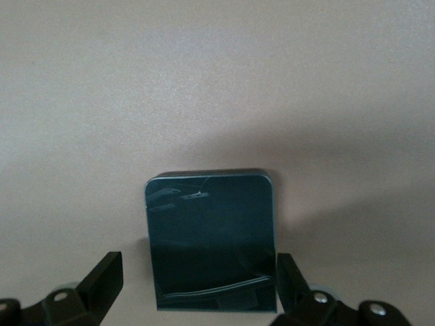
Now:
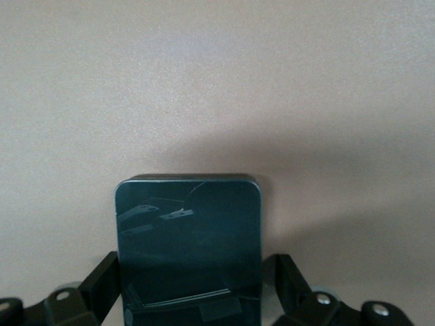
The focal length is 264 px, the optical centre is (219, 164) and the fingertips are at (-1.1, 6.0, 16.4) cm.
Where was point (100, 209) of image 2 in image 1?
[130, 204]
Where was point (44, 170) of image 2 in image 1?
[81, 171]
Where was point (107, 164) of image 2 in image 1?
[136, 164]
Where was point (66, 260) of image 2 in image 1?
[103, 249]
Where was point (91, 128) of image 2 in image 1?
[120, 133]
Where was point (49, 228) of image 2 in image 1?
[87, 222]
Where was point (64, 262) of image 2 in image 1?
[101, 251]
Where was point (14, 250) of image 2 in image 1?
[58, 242]
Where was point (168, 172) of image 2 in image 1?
[189, 169]
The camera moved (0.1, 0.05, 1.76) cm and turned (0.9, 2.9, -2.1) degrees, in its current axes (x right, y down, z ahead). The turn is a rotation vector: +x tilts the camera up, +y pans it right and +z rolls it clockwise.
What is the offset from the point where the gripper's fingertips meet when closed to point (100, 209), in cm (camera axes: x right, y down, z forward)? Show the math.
In image 1: (130, 204)
Lens distortion: small, but the point shifts too little to triangulate reliably
Estimated depth ~ 14.9 cm
Right of the camera = (x - centre x) * depth / focal length = (100 - 219) * 14.9 / 264 = -6.7 cm
Down from the camera = (y - centre y) * depth / focal length = (209 - 164) * 14.9 / 264 = 2.5 cm
Offset = (right, down, depth) - fingertips = (-6.7, 2.5, 14.9) - (-1.1, 6.0, 16.4) = (-5.6, -3.5, -1.5) cm
Would closing now pinch that exact spot? no
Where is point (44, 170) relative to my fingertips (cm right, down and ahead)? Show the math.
In image 1: (81, 171)
Lens distortion: small
Corrected for the turn = (81, 171) rotated by (-0.9, -2.9, 2.1) degrees = (63, 170)
Disparity in x = 63 - 44 = 19 px
Pixels from centre = 63 - 219 = -156 px
Depth = (focal length * move right - pixels from centre * move ahead) / disparity = (264 * 0.1 - (-156) * 1.76) / 19 = (26.4 - (-274.56)) / 19 = 300.96 / 19 = 15.8 cm
Right of the camera = (x - centre x) * depth / focal length = (44 - 219) * 15.8 / 264 = -10.5 cm
Down from the camera = (y - centre y) * depth / focal length = (170 - 164) * 15.8 / 264 = 0.4 cm
Offset = (right, down, depth) - fingertips = (-10.5, 0.4, 15.8) - (-1.1, 6.0, 16.4) = (-9.4, -5.6, -0.6) cm
Would closing now pinch that exact spot? no
